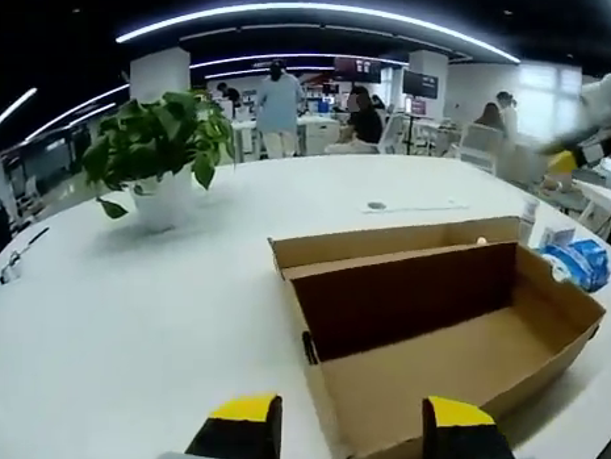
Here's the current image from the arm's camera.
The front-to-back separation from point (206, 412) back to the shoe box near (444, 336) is 59 millimetres.
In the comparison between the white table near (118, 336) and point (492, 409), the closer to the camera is point (492, 409).
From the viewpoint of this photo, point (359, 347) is 258 millimetres away.
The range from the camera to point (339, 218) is 551 millimetres.
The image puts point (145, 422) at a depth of 184 millimetres.
